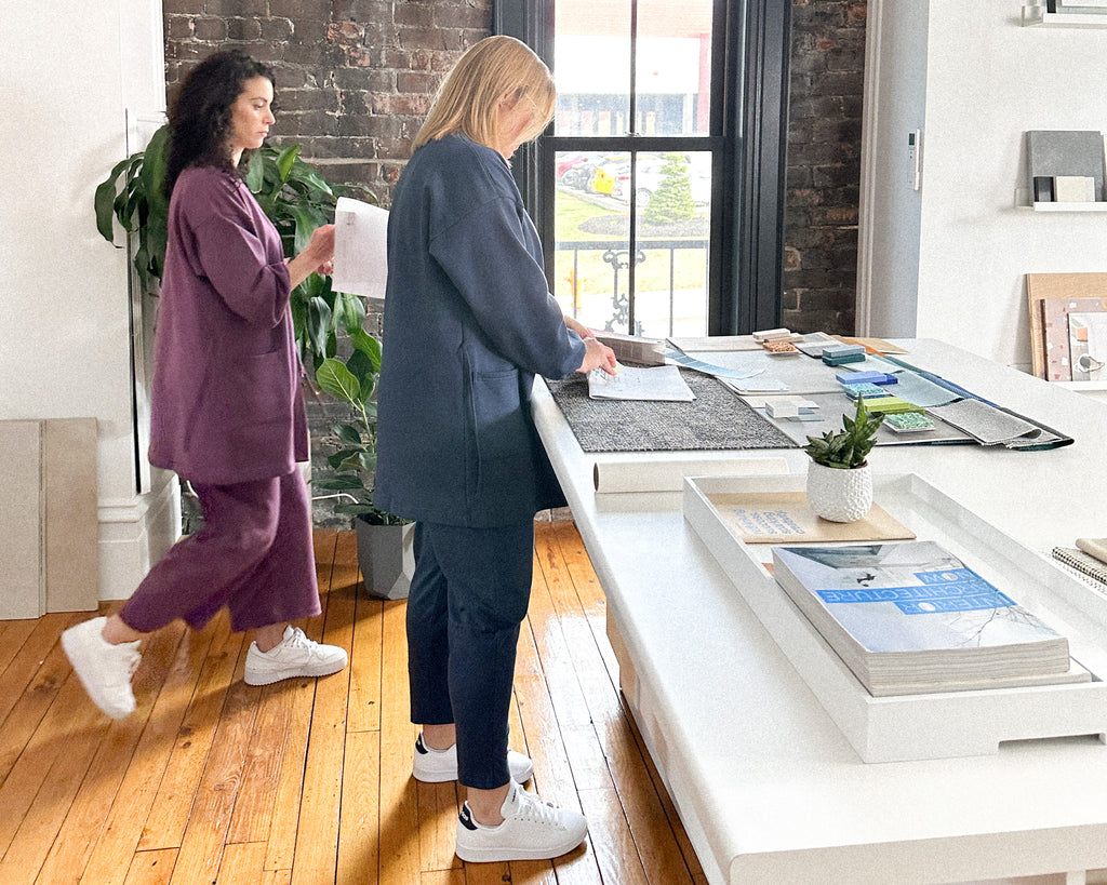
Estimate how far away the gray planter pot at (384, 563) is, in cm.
361.5
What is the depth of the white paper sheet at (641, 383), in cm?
228.7
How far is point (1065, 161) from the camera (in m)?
3.84
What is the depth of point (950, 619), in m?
1.02
